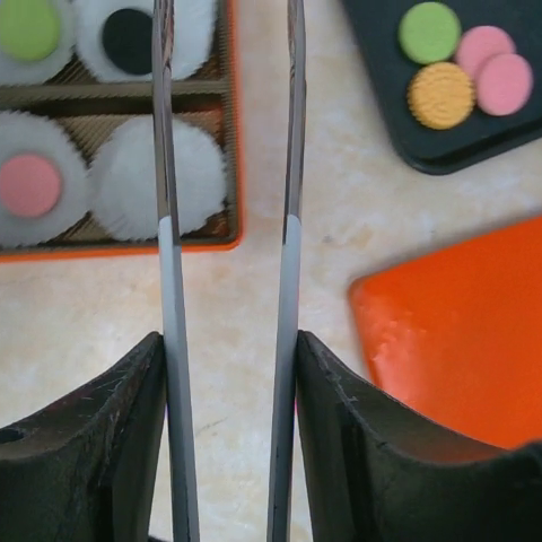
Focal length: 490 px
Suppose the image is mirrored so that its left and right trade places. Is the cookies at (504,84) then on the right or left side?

left

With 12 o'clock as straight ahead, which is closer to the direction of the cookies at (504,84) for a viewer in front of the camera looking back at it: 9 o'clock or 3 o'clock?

9 o'clock

